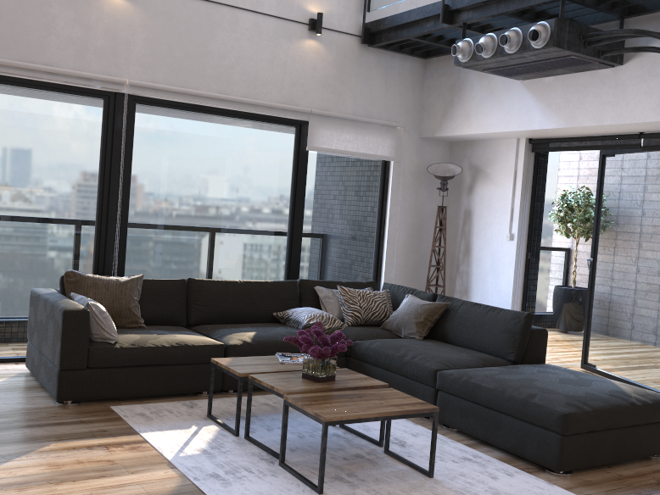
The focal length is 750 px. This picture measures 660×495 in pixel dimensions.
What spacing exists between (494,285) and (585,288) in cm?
334

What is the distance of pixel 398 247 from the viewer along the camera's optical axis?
7208 millimetres

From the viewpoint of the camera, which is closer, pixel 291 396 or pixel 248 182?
pixel 291 396

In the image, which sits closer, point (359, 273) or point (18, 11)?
point (18, 11)

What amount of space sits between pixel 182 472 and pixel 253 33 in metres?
3.91

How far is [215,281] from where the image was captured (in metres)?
5.74

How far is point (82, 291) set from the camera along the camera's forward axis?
5017mm

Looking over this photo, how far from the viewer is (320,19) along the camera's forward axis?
6411mm

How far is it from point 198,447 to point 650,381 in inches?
159

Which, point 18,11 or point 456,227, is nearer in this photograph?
point 18,11

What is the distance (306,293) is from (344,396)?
241cm

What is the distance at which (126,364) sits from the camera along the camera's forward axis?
4.62 m

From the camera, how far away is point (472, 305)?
5.53m

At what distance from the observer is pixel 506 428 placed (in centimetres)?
416

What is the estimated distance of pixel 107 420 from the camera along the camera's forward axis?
167 inches

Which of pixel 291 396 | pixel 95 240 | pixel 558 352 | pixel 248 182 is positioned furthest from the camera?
pixel 558 352

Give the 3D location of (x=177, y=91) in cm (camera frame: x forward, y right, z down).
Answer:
(588, -119, -122)

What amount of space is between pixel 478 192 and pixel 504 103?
3.46ft

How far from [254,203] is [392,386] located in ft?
7.22

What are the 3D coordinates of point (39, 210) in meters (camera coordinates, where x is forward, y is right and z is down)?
(5.52, -2.13, -0.27)

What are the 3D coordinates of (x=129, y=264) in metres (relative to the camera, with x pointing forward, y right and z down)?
(5.91, -1.58, 0.14)

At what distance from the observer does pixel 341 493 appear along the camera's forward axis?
340 cm

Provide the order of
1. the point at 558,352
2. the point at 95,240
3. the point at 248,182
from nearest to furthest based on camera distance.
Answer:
the point at 95,240, the point at 248,182, the point at 558,352
